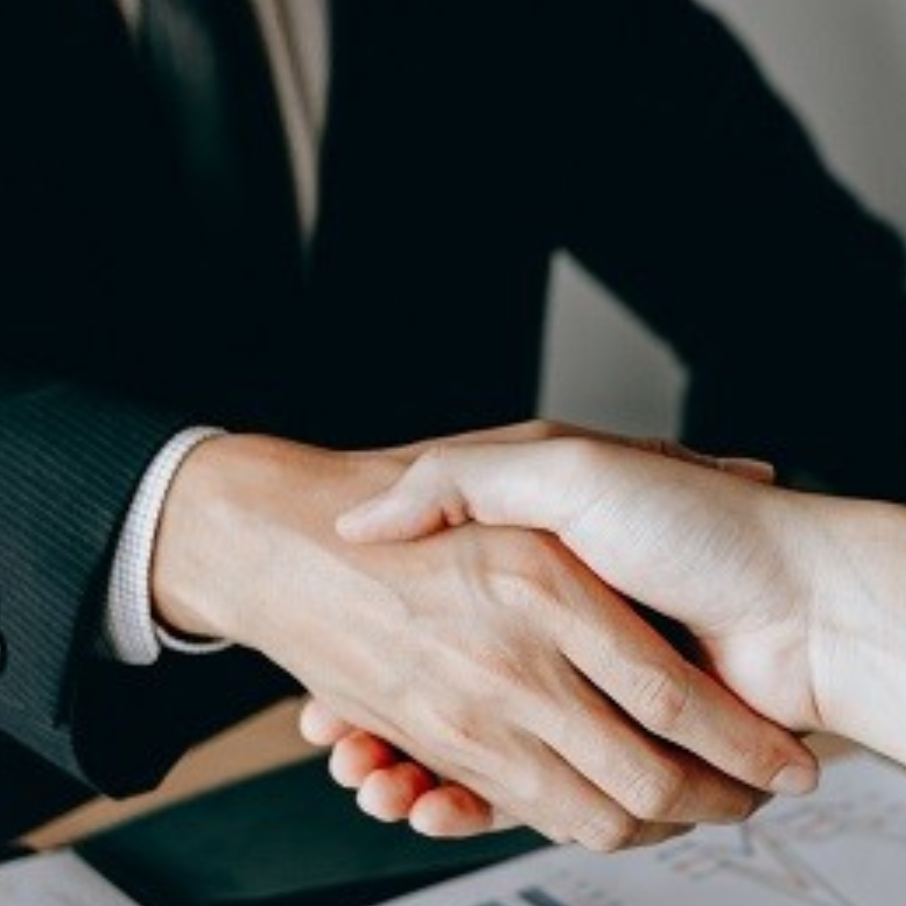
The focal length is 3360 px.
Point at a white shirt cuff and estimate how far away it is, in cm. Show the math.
Position in the image: (138, 561)
Opposite edges: (134, 662), (180, 432)
Size in pixels = sqrt((180 - 134)**2 + (662 - 432)**2) = 235 px
Physical size ~ 7.0 cm
Distance = focal length * physical size / size in pixels = 3360 * 7.0 / 235 = 100.1 cm
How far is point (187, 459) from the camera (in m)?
1.00
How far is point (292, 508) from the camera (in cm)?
100.3
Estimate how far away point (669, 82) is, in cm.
135.7
